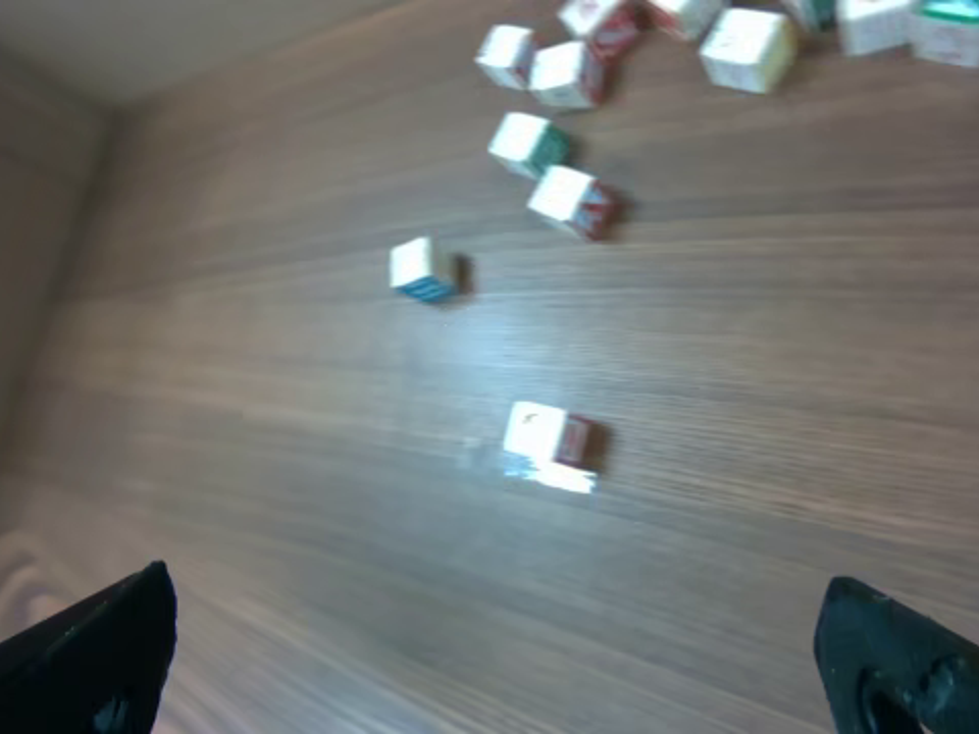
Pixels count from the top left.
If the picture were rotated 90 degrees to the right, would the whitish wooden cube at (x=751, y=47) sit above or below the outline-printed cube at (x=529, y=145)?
below
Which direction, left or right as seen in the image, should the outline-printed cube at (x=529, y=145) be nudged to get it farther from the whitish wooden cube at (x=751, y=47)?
left
